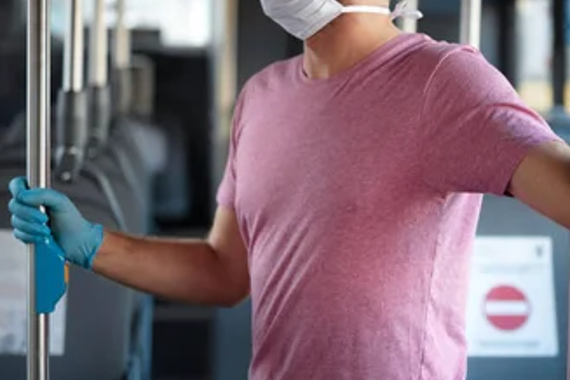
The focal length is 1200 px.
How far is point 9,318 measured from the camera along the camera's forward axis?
281cm

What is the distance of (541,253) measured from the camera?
3.31 metres

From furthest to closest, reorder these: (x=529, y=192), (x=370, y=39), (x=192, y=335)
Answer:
(x=192, y=335), (x=370, y=39), (x=529, y=192)

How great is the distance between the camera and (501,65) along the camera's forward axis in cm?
413

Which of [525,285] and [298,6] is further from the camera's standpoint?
[525,285]

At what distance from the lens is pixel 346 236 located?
5.66 feet

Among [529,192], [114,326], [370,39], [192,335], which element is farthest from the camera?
[192,335]

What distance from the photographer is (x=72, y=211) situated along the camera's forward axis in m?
1.93

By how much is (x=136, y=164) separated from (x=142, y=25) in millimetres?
415

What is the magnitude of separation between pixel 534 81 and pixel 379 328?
281cm

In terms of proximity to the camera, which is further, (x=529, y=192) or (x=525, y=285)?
(x=525, y=285)

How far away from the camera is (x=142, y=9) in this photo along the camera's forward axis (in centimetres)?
355

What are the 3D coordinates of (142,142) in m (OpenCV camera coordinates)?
(-0.44, -0.15, 3.71)

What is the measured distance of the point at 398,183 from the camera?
5.56ft

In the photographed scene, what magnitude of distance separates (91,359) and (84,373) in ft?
0.13

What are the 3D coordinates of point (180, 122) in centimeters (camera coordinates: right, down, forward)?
(-32, -21, 372)

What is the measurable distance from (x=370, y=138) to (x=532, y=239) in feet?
5.63

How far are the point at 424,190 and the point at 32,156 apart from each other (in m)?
0.62

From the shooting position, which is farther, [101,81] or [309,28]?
[101,81]

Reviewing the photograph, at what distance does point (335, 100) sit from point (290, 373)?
0.42 metres

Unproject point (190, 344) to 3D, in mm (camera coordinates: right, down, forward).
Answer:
(-298, 490, 3850)

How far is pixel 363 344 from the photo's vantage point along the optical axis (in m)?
1.74

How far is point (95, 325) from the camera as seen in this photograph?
3.18 m
